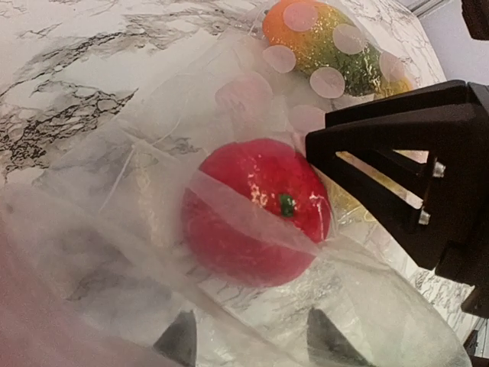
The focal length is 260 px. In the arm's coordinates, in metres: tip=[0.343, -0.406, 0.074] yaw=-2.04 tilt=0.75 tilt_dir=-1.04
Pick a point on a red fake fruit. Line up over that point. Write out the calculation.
Red fake fruit: at (263, 170)
Spot straight below the gripper: (206, 294)
Gap right in the image ≈ 0.009 m
Gap up in the image ≈ 0.063 m
Image right, in the arm's axes = (cos(yaw), sin(yaw)) = (cos(-2.04), sin(-2.04)) = (-0.452, -0.892)
Image up, in the arm's axes = (-sin(yaw), cos(yaw)) = (0.892, -0.452)
Move = gap right · image right + gap up · image up = 0.009 · (-0.452, -0.892) + 0.063 · (0.892, -0.452) = (0.052, -0.037) m
Target = tip + move = (0.343, -0.406) + (0.052, -0.037) = (0.395, -0.443) m
Distance to move = √(0.052² + (-0.037)²) = 0.064 m
Lined up before moving (within 0.02 m)? 0.064 ≥ 0.02, so no
